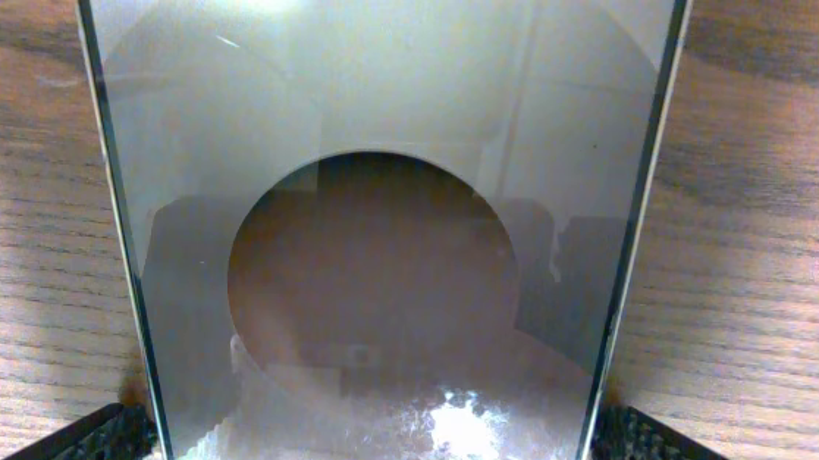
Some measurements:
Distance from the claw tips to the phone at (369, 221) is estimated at 4.7 cm.
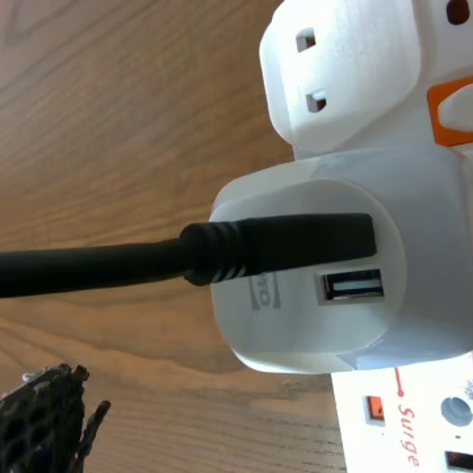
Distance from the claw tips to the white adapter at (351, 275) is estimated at 3.2 cm.
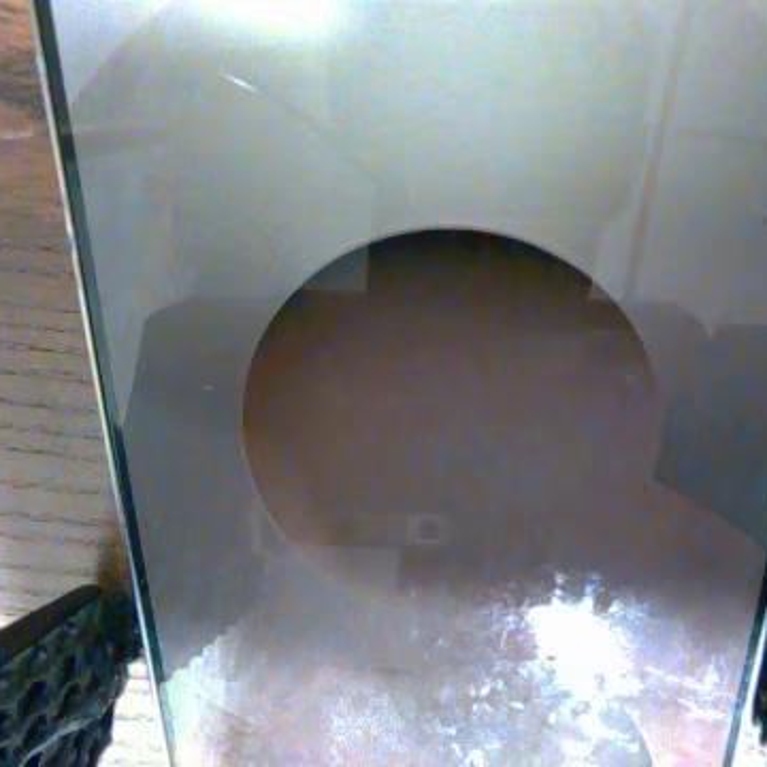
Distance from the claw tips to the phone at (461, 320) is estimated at 4.7 cm.
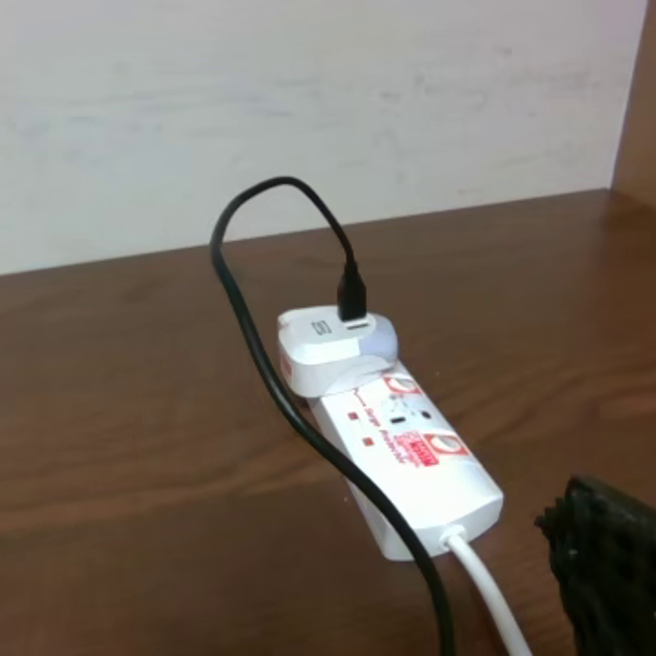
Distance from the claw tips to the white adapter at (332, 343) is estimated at 25.0 cm.
